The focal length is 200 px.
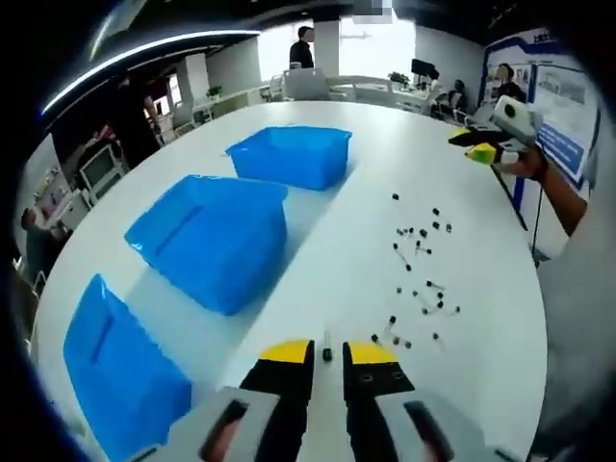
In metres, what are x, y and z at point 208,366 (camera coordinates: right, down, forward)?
(-0.090, 0.092, 0.122)

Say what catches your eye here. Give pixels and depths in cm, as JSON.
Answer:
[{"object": "white table", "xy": [481, 318], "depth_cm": 13.7}]

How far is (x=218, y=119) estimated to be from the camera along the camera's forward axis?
75.2 cm

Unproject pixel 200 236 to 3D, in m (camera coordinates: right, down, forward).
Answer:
(-0.146, -0.017, 0.212)

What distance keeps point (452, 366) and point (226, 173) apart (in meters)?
0.411

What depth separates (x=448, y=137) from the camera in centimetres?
48.0

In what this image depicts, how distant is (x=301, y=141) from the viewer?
1.067 feet

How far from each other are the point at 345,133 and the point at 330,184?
101 millimetres

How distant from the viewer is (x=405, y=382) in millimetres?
66

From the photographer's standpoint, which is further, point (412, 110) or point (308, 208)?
point (412, 110)

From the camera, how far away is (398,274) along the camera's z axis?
0.174m

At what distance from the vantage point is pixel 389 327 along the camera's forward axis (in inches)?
5.63

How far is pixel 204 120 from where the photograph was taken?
2.963 m

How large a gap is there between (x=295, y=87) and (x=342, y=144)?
6.587ft

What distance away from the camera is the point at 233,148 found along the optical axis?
0.879 feet

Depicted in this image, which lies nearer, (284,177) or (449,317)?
(449,317)

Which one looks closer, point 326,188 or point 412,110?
point 326,188

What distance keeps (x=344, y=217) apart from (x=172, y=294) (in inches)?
8.12
